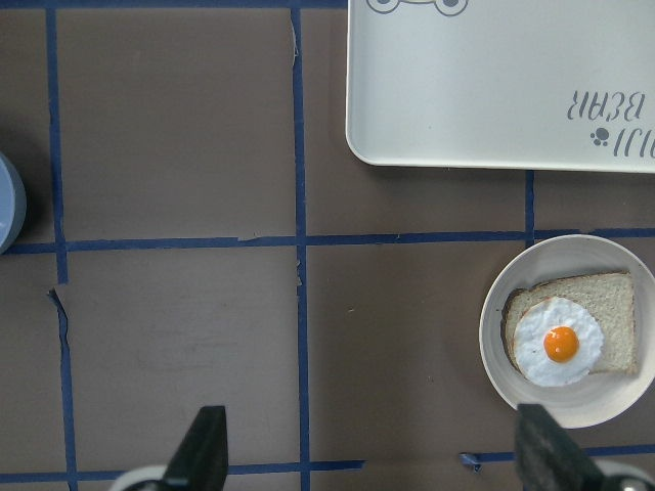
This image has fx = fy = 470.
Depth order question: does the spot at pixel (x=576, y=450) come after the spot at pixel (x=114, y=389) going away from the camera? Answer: No
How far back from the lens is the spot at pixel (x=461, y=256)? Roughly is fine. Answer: 19in.
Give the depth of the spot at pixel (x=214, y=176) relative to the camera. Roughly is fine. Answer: The depth is 19in.
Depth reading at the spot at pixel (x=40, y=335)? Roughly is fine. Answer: I'd estimate 19in.
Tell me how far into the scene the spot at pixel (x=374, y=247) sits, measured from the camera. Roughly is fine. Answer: About 19in.
